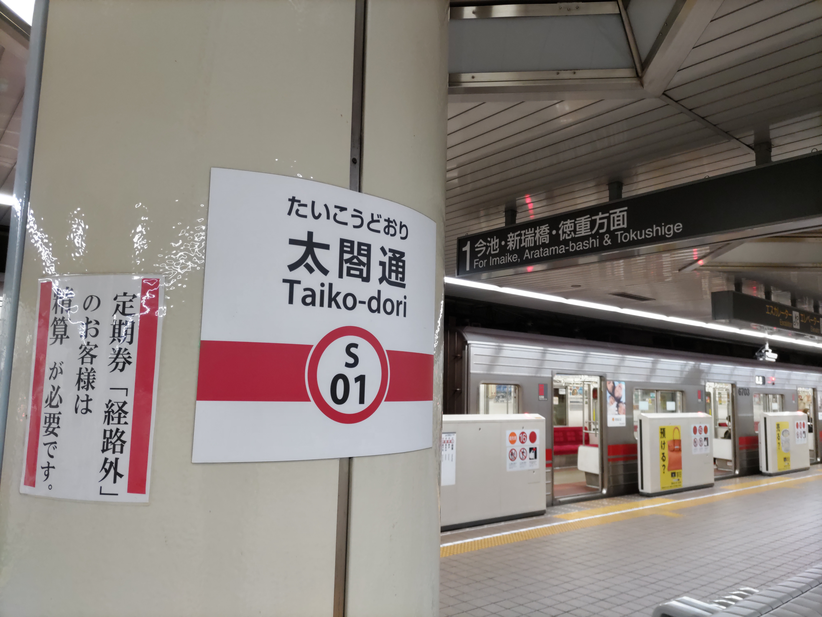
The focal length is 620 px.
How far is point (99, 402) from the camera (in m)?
0.83
